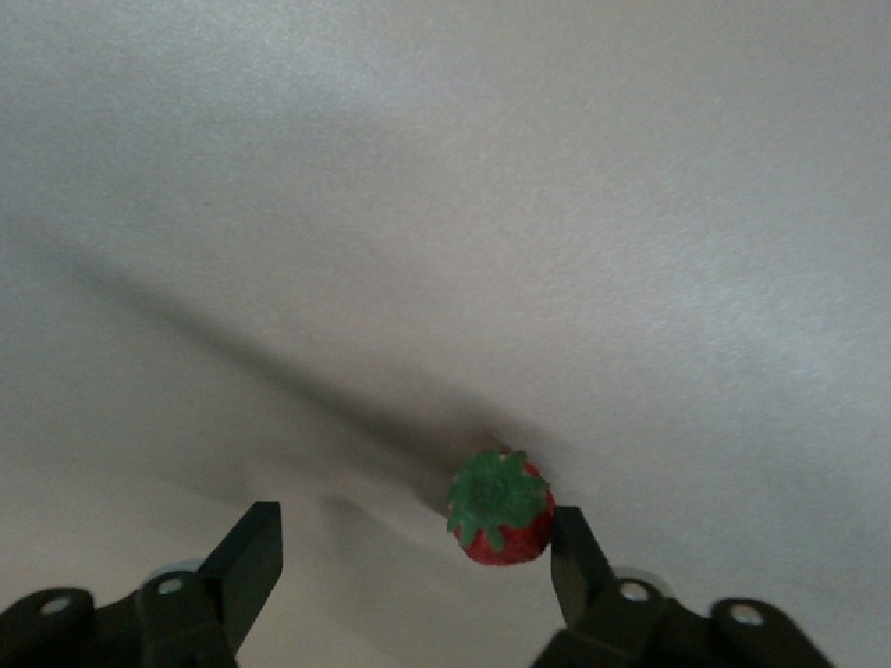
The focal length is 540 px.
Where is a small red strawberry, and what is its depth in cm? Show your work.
Position in the image: (500, 508)
Endpoints: (501, 450), (501, 565)
Size in the image = 565 - 450 = 115 px
Physical size ≈ 3.1 cm
Distance = focal length · physical size / size in the image = 540 · 3.1 / 115 = 14.6 cm
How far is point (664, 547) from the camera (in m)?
0.172
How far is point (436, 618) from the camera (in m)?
0.179
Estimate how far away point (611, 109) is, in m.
0.145
